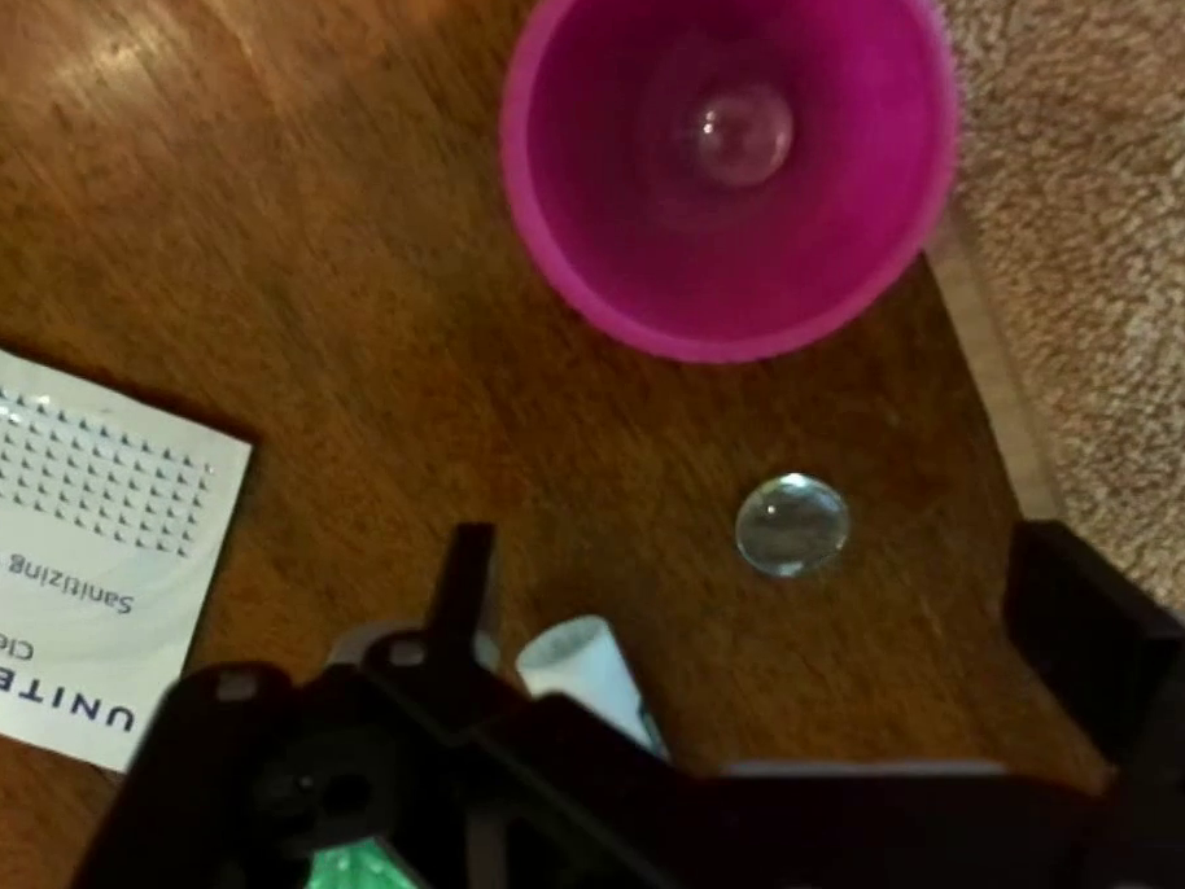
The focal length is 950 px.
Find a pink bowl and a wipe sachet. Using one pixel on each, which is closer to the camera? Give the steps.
Pink bowl: at (698, 337), depth ≈ 13.7 cm
Wipe sachet: at (40, 541), depth ≈ 17.9 cm
Comparison: 13.7 < 17.9
Answer: pink bowl
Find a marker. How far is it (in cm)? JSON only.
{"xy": [594, 677], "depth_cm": 17.5}
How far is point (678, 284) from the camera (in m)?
0.146
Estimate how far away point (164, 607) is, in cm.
18.5
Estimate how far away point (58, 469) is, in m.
0.174
